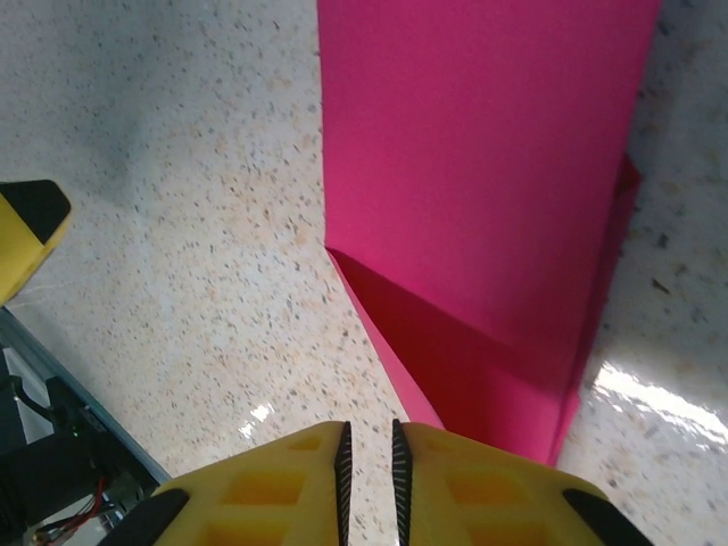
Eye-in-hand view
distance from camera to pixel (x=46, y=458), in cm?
35.5 cm.
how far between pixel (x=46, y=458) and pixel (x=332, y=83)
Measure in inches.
15.2 in.
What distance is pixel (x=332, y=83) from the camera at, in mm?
140 mm.
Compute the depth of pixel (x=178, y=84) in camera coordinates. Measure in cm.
19.6 cm.
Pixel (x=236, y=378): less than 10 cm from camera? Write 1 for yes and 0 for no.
0
